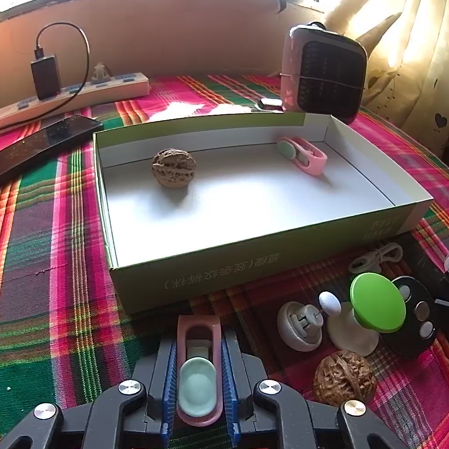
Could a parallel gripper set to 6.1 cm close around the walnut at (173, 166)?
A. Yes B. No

A

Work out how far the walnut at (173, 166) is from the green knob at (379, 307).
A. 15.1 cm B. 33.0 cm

A

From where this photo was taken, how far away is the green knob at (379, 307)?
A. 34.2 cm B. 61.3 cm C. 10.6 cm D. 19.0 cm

C

